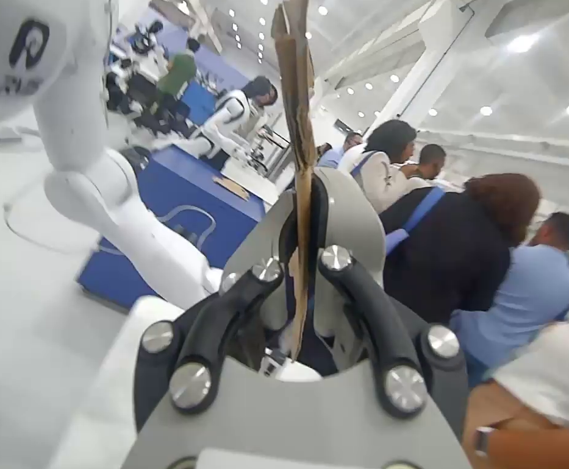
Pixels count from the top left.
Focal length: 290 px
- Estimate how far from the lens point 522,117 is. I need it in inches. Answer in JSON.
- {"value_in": 156.4}
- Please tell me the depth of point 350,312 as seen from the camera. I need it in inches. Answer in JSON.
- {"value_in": 3.2}
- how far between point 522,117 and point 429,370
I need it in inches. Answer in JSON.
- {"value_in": 221.4}
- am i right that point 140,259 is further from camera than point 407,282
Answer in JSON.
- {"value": false}
